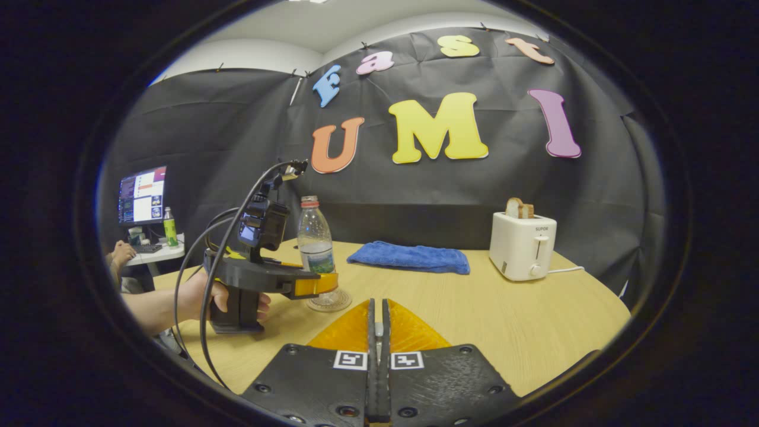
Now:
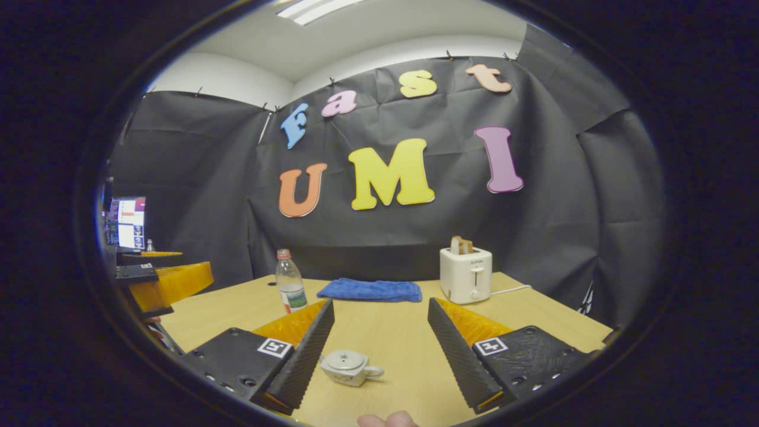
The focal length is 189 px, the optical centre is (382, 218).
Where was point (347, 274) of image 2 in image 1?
[384, 237]
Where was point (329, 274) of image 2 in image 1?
[363, 237]
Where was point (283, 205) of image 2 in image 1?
[316, 161]
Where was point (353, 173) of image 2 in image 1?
[395, 125]
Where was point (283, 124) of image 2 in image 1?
[315, 86]
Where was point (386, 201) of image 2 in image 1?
[433, 155]
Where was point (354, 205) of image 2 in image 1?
[396, 158]
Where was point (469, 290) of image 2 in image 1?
[529, 264]
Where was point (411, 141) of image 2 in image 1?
[459, 94]
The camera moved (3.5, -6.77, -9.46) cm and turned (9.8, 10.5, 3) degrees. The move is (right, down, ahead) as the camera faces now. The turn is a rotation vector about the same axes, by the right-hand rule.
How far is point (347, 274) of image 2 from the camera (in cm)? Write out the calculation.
In image 1: (384, 237)
Lens distortion: too large to triangulate
Depth by eye ≈ 81.4 cm
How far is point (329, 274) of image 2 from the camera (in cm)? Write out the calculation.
In image 1: (363, 237)
Lens distortion: too large to triangulate
Depth by eye ≈ 83.8 cm
